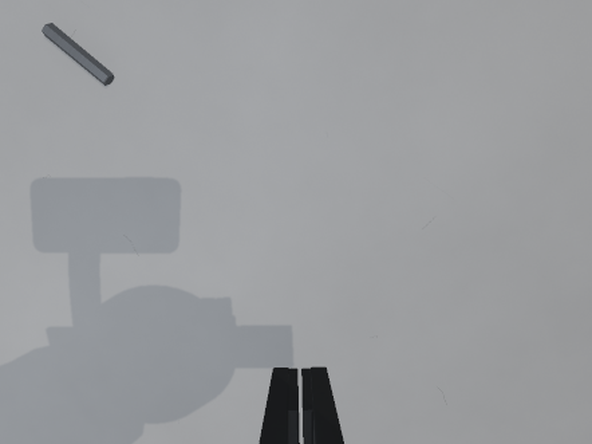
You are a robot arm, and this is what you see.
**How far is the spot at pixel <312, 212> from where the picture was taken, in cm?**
Close to 18.8 centimetres.

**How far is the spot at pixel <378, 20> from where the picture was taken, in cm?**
Close to 16.3 centimetres.

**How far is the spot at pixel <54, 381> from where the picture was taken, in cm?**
Close to 22.4 centimetres.

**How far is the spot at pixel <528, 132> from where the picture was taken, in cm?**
Close to 17.2 centimetres.

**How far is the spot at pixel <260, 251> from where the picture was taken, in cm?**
Close to 19.5 centimetres.

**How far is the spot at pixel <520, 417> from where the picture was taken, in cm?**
Close to 21.2 centimetres.

